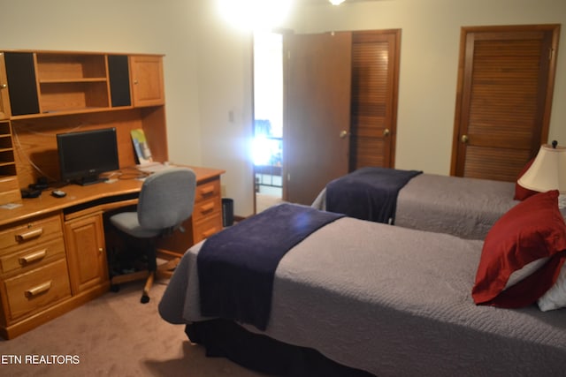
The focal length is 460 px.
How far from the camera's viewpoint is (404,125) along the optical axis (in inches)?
182

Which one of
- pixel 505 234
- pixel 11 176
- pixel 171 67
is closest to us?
pixel 505 234

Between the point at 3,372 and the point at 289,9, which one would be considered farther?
the point at 289,9

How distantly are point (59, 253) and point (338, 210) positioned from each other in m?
2.04

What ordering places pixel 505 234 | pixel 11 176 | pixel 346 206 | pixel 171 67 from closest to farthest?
1. pixel 505 234
2. pixel 11 176
3. pixel 346 206
4. pixel 171 67

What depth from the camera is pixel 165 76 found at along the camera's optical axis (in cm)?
430

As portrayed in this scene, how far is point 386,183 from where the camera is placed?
360 centimetres

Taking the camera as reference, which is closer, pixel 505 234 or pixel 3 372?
pixel 505 234

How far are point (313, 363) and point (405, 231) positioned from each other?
915 millimetres

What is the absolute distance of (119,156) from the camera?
3.90 m

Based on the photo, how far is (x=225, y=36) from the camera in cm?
446

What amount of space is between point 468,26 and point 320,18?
4.86 ft

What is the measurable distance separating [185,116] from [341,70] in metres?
1.66

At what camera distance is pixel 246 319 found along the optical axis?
2211mm

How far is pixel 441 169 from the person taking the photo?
4539 mm

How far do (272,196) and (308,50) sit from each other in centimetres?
190

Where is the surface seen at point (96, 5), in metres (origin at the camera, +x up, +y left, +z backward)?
(1.42, 1.44, -3.55)

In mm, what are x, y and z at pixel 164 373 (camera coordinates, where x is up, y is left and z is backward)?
(-988, 628, -2436)

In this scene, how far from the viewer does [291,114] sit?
5.11m

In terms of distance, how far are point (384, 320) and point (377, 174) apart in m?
2.15

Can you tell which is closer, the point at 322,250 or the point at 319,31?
the point at 322,250

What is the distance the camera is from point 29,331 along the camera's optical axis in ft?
9.21

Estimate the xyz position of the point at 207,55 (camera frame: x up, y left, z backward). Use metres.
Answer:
(1.33, 0.75, -4.56)
